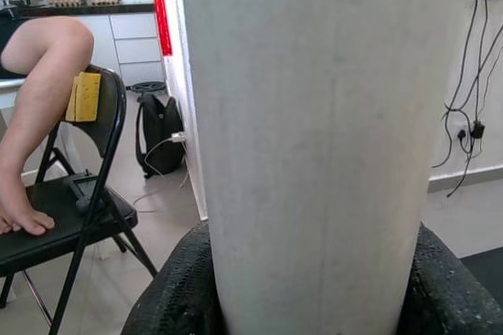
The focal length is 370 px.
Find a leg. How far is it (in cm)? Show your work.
Pixel: (49, 49)
Opposite edges: (9, 217), (54, 17)
Size in the image = √((54 − 9)² + (217 − 17)²) = 205 px
Actual size ≈ 48.5 cm
Distance = focal length × actual size / size in the image = 370 × 48.5 / 205 = 87.5 cm
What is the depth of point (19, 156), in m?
0.853
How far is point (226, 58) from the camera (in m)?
0.052
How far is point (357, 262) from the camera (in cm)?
5.5
